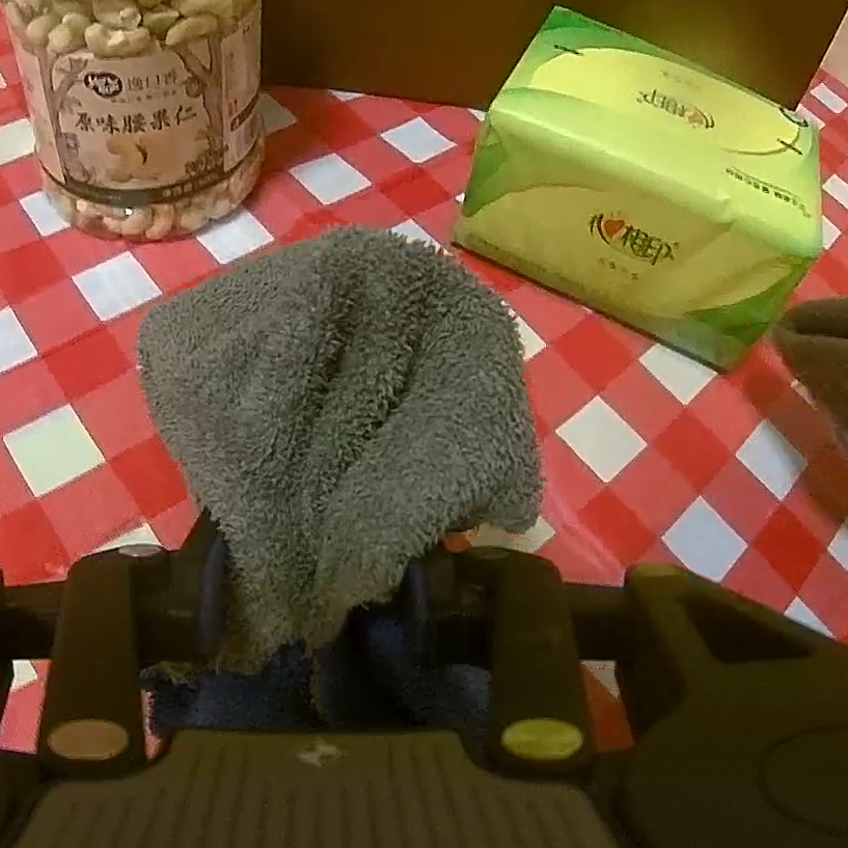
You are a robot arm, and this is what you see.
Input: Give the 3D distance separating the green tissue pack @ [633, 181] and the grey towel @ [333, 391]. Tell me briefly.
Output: The 3D distance between the green tissue pack @ [633, 181] and the grey towel @ [333, 391] comes to 0.176 m.
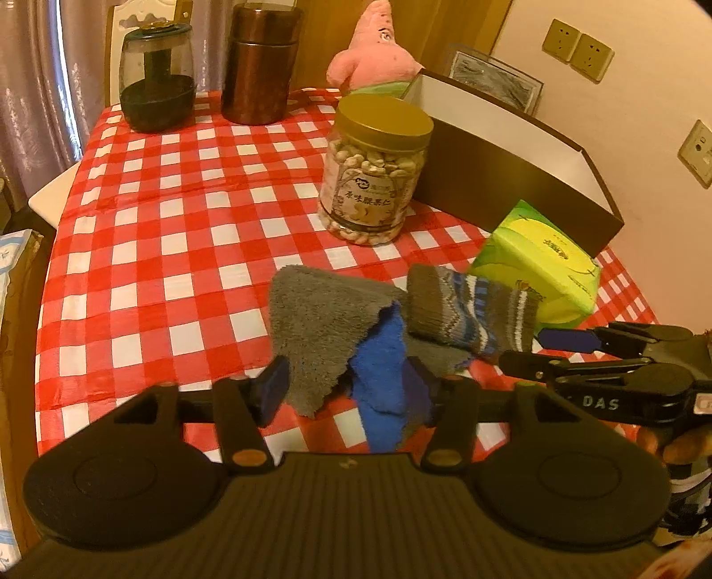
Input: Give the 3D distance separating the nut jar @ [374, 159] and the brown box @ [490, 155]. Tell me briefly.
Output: The 3D distance between the nut jar @ [374, 159] and the brown box @ [490, 155] comes to 0.159 m.
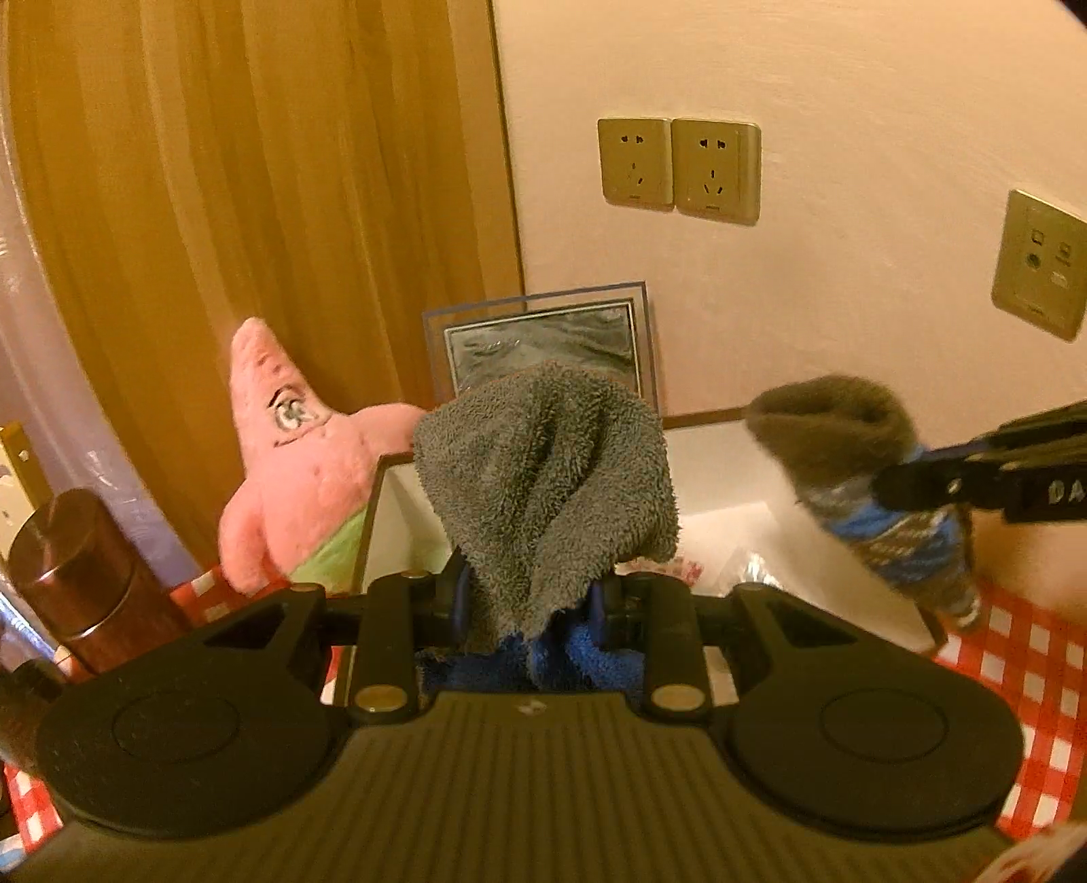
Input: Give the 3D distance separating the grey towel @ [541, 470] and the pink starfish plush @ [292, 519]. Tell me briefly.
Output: The 3D distance between the grey towel @ [541, 470] and the pink starfish plush @ [292, 519] comes to 0.303 m.
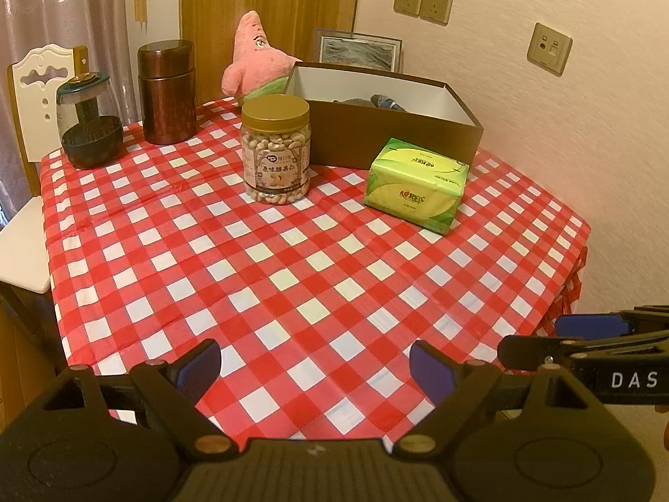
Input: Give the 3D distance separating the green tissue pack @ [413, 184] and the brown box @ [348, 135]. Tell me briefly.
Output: The 3D distance between the green tissue pack @ [413, 184] and the brown box @ [348, 135] comes to 0.156 m.
